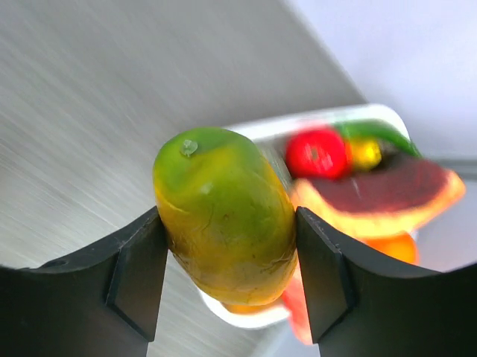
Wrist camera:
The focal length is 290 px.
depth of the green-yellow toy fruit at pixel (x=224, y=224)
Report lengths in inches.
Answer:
~4.5 inches.
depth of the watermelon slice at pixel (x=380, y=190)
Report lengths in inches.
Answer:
~13.9 inches.
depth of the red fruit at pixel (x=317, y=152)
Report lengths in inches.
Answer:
~13.4 inches.
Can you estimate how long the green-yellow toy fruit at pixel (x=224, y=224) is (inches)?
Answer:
~3.5 inches.
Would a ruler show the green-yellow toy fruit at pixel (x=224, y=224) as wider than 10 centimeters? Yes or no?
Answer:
No.
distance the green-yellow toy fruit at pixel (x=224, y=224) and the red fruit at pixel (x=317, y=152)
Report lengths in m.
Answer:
~0.250 meters.
